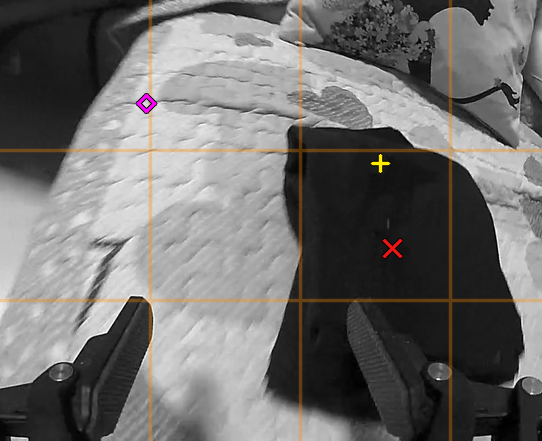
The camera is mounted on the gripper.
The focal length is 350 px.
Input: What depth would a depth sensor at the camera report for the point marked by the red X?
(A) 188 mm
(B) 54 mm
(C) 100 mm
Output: (A)
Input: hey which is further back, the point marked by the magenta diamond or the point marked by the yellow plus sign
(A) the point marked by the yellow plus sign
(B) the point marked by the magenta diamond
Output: (B)
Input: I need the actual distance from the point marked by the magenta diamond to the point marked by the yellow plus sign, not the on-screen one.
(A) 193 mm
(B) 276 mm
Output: (A)
